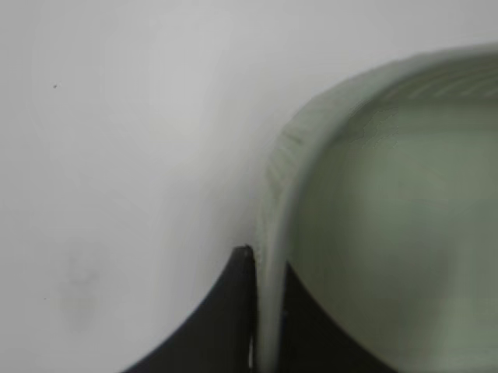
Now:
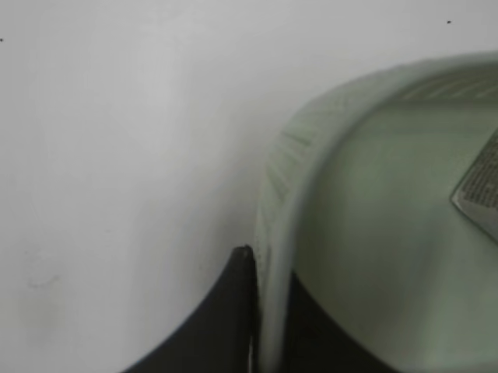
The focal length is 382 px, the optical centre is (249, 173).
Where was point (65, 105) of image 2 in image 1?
[92, 145]
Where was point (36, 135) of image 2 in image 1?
[68, 168]
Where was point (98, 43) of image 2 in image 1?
[119, 96]
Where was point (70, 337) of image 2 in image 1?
[90, 333]
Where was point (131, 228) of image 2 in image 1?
[142, 243]
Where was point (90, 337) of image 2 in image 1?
[106, 333]
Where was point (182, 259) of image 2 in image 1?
[183, 269]
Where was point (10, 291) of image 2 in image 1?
[43, 294]
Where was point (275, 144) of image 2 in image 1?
[259, 175]
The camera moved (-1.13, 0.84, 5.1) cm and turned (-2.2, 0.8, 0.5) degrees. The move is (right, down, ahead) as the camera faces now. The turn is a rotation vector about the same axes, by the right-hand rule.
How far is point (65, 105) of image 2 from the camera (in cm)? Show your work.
In image 1: (92, 145)
Lens distortion: small
With the camera's turn undone = (92, 145) rotated by (2.2, -0.8, -0.5) degrees = (85, 131)
Parallax in y = 131 - 105 = 26 px
Pixels from centre = 131 - 173 = -42 px
Depth = (focal length · move down - pixels from centre · move ahead) / parallax = (382 · 0.84 - (-42) · 5.1) / 26 = (320.88 - (-214.2)) / 26 = 535.08 / 26 = 20.6 cm
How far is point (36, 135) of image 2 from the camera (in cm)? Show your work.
In image 1: (68, 168)
Lens distortion: small
With the camera's turn undone = (68, 168) rotated by (2.2, -0.8, -0.5) degrees = (61, 155)
Parallax in x = 61 - 36 = 25 px
Pixels from centre = 61 - 249 = -188 px
Depth = (focal length · move right - pixels from centre · move ahead) / parallax = (382 · (-1.13) - (-188) · 5.1) / 25 = (-431.66 - (-958.8)) / 25 = 527.14 / 25 = 21.1 cm
